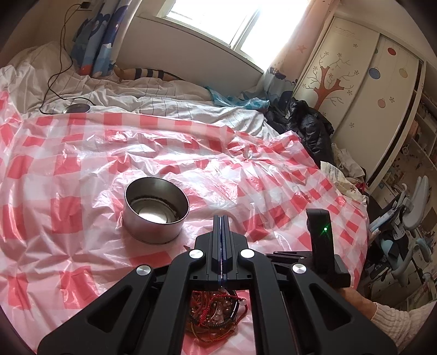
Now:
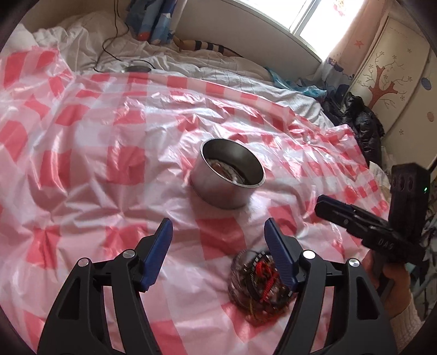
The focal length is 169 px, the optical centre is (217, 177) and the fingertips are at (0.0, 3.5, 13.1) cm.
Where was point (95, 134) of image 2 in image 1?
[39, 186]
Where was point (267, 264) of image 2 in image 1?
[200, 292]
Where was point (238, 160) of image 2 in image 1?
[165, 195]
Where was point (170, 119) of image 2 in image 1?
[103, 163]
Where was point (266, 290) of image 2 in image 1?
[204, 316]
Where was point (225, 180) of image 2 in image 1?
[147, 221]
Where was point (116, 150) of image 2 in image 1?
[56, 201]
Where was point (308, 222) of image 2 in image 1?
[249, 241]
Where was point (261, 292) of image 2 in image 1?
[200, 317]
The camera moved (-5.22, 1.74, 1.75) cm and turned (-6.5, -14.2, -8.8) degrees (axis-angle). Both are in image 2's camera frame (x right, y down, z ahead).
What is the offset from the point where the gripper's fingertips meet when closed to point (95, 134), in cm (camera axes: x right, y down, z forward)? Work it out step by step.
Match in image 1: (39, 186)
Lens distortion: too large to triangulate
Depth ≈ 18.7 cm
Right of the camera ≈ -17.2 cm
Down from the camera ≈ -6.1 cm
From the fingertips = (right, down, depth) - fingertips = (-17.2, -6.1, 18.7) - (0.0, 3.5, 13.1) = (-17.2, -9.6, 5.6) cm
If I closed now, would that point be between the fingertips? no
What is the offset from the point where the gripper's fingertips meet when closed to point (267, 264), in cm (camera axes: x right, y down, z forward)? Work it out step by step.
Match in image 1: (200, 292)
Lens distortion: too large to triangulate
Depth ≈ 16.8 cm
Right of the camera ≈ 5.8 cm
Down from the camera ≈ 9.9 cm
From the fingertips = (right, down, depth) - fingertips = (5.8, 9.9, 16.8) - (0.0, 3.5, 13.1) = (5.8, 6.4, 3.7) cm
If I closed now, would that point be between the fingertips? no
